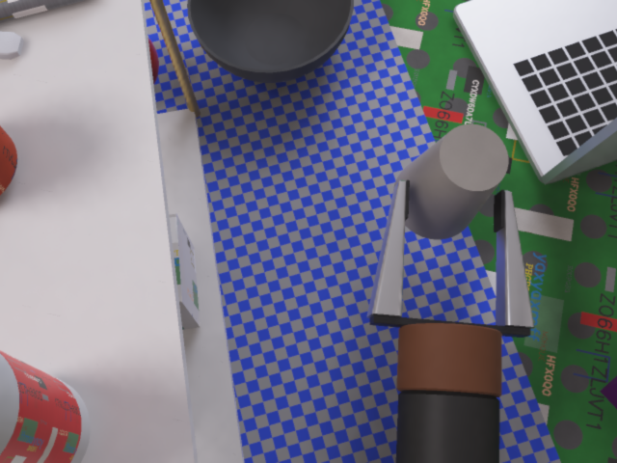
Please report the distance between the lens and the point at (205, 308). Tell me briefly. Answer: Roughly 66.9 centimetres from the viewpoint.
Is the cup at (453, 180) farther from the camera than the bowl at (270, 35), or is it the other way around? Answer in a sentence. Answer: It's the bowl.
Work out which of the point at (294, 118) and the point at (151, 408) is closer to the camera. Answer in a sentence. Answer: It's the point at (151, 408).
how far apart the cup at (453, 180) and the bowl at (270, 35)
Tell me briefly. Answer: Around 32.7 centimetres.
